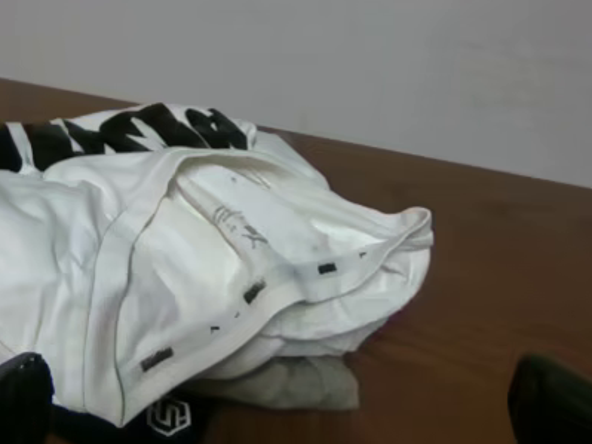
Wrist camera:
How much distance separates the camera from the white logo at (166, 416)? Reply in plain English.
Approximately 9.4 inches.
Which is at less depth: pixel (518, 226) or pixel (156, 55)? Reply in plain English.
Pixel (518, 226), it seems.
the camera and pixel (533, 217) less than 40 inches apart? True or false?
True.
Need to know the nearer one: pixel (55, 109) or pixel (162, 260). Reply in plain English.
That would be pixel (162, 260).
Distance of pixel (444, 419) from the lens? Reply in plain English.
About 11.6 inches from the camera.
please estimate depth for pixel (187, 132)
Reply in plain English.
12.6 inches from the camera.
